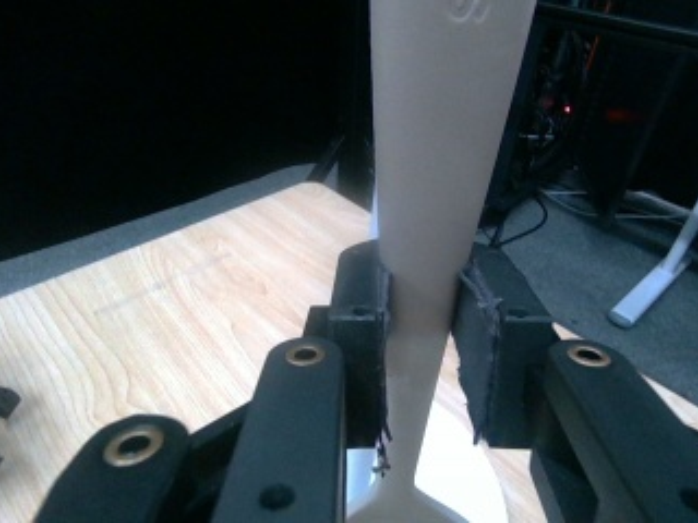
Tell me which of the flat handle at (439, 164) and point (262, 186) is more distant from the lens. Point (262, 186)
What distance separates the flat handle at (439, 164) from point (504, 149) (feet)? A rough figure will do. 5 ft
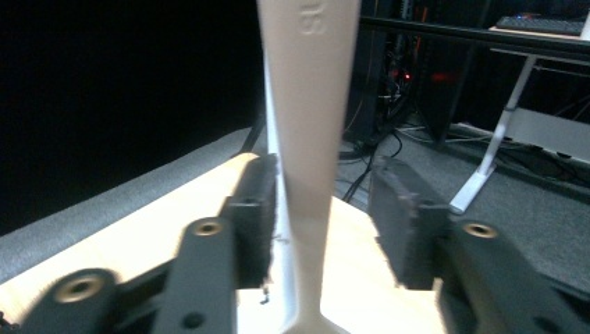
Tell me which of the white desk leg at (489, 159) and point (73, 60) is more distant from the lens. The white desk leg at (489, 159)
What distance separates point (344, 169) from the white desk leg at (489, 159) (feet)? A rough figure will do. 2 ft
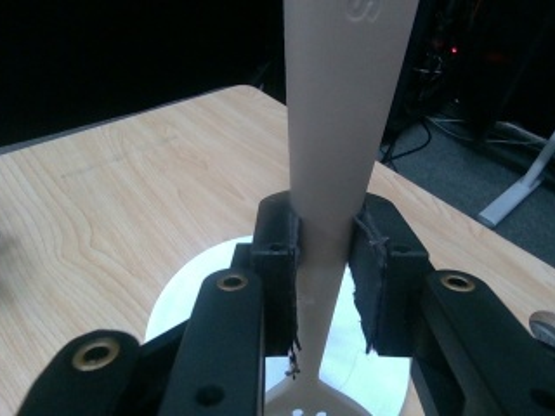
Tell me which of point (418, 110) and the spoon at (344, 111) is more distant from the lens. Point (418, 110)
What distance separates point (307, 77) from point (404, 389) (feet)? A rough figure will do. 1 ft
